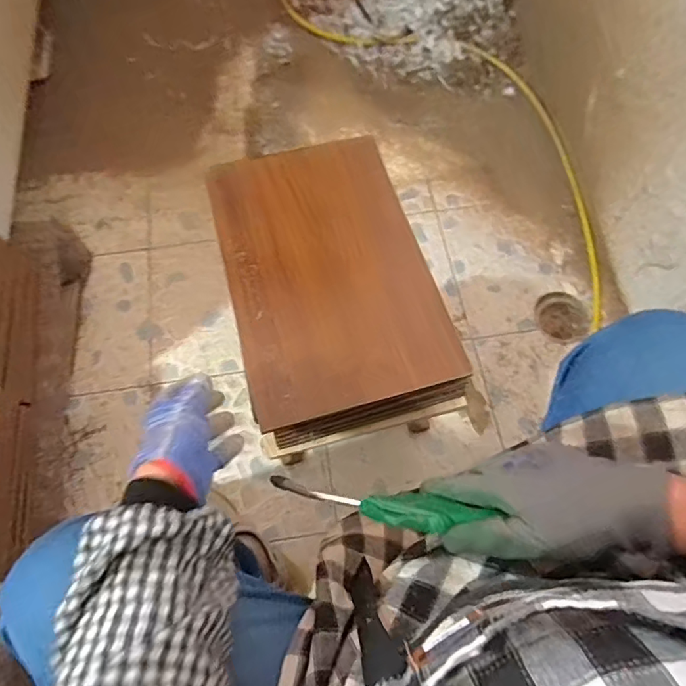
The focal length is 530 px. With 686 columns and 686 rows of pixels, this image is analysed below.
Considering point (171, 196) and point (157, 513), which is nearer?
point (157, 513)

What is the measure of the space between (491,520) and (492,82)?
4.051 ft

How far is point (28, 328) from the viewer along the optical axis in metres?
0.843

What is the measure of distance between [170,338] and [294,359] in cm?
49.4

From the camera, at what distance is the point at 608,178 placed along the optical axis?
1.044m

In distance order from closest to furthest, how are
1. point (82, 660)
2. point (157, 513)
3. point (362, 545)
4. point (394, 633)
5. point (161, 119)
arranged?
point (82, 660) → point (157, 513) → point (394, 633) → point (362, 545) → point (161, 119)

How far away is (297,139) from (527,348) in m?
0.716

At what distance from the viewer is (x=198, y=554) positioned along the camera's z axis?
0.358 meters

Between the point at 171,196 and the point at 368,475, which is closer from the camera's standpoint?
the point at 368,475

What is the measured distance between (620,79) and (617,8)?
0.136m

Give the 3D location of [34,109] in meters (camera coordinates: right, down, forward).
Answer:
(-0.757, -0.573, 1.295)

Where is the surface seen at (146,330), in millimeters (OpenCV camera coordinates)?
(-379, -24, 1021)

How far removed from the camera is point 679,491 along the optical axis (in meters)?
0.336

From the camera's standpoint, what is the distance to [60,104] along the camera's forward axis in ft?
4.305

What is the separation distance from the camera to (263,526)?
88.2 centimetres

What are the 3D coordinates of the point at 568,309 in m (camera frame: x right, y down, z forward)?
(0.463, -0.070, 1.087)

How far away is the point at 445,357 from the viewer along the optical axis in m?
0.615

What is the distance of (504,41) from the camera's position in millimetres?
1286

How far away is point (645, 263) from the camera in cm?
98.3

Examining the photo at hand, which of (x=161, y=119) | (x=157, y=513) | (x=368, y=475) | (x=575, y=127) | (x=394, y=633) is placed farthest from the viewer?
(x=161, y=119)

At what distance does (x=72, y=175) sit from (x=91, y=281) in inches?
12.19

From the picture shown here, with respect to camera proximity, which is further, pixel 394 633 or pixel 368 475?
pixel 368 475

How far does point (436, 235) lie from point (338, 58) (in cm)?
58.7
